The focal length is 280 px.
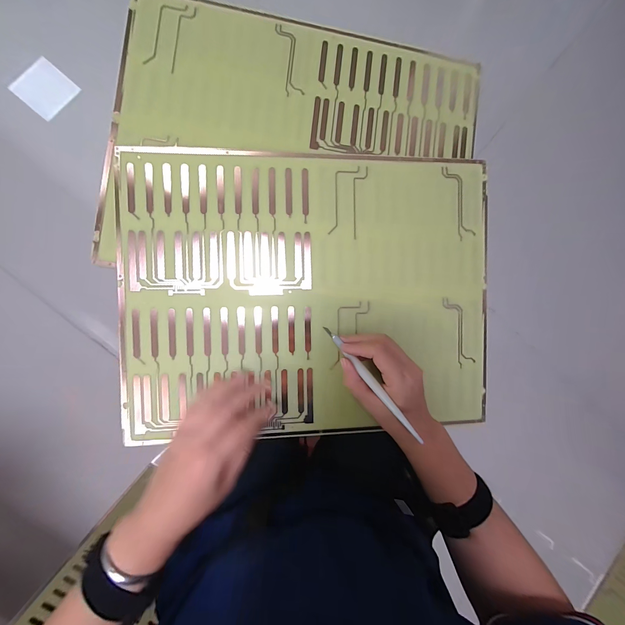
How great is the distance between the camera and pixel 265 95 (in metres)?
0.333

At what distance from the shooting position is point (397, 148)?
0.348 meters

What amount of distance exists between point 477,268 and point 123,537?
1.511 feet

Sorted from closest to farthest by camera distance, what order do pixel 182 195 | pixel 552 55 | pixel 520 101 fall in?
pixel 182 195 < pixel 552 55 < pixel 520 101

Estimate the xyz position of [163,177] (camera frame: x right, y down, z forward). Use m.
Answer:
(-0.165, -0.150, 0.309)

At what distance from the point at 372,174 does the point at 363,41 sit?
178mm

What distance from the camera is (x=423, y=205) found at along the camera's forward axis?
0.341m

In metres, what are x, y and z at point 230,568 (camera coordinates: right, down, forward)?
(-0.087, 0.269, 0.294)

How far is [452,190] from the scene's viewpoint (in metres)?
0.342

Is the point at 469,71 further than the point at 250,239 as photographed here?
Yes

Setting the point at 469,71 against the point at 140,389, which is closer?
the point at 140,389

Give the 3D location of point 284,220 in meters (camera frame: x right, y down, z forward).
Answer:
(-0.032, -0.106, 0.322)

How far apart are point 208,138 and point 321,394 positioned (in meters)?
0.329

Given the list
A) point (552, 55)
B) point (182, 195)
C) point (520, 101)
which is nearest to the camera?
point (182, 195)

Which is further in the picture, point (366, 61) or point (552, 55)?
point (552, 55)

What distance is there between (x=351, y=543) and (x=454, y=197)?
41.8 centimetres

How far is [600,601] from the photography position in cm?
93.8

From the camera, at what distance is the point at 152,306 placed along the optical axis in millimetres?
312

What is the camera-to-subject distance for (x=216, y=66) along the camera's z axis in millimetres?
328

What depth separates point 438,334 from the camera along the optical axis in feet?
1.146

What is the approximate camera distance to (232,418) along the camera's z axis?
0.860 feet

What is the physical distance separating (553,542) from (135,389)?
1.616m

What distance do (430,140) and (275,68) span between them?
0.208 m
